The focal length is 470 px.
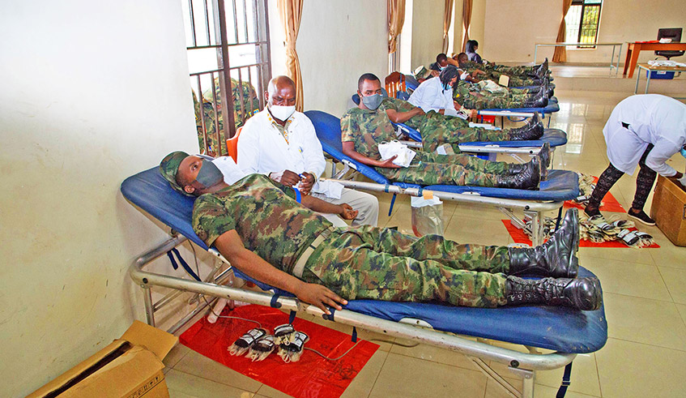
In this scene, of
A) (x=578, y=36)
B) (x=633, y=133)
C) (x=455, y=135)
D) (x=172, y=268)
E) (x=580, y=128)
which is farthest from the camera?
(x=578, y=36)

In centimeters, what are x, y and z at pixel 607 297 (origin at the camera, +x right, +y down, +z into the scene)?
(148, 55, 263)

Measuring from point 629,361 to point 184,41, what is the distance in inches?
103

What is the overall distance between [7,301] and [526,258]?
1927 mm

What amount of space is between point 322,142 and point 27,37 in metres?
2.09

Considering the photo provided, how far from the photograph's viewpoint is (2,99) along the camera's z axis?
5.18 feet

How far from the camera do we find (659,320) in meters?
2.42

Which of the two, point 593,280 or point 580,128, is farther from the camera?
point 580,128

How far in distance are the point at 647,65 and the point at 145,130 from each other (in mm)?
9623

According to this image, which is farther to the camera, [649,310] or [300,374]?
[649,310]

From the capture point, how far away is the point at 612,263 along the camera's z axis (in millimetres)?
3016

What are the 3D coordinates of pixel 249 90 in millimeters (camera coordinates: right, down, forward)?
(-715, -826, 3576)

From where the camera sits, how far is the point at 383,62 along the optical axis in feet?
19.3

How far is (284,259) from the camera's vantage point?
6.40 ft

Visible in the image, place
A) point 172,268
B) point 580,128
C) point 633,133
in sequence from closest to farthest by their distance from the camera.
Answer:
point 172,268
point 633,133
point 580,128

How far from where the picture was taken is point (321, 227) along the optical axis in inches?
79.3

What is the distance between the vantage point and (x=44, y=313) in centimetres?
179

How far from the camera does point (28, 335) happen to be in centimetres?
175

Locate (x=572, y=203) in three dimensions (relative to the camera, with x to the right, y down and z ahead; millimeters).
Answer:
(1947, 41, 3992)

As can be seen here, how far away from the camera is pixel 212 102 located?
321cm

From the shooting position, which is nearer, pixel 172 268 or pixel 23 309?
pixel 23 309

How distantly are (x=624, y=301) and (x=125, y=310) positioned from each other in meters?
2.61

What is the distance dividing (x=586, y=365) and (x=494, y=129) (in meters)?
2.54
